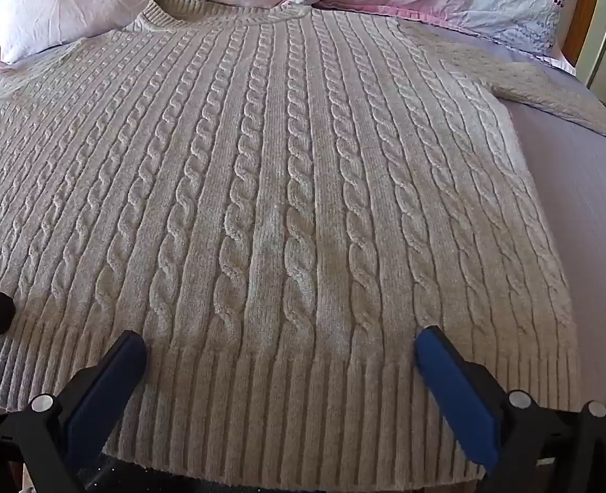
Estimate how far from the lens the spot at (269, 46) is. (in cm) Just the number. 26
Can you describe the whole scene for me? A beige cable-knit sweater is spread out on a bed with a pale purple sheet, and pillows lie at the far end. Two black gripper fingers with blue pads reach in from the bottom of the picture, near the sweater's ribbed hem.
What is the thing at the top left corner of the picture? It is a pale pinkish pillow.
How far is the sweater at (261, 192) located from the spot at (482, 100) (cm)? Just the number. 19
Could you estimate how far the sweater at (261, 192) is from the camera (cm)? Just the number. 15
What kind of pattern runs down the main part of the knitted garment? Vertical twisted cable-knit columns
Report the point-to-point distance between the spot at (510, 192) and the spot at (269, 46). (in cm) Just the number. 24
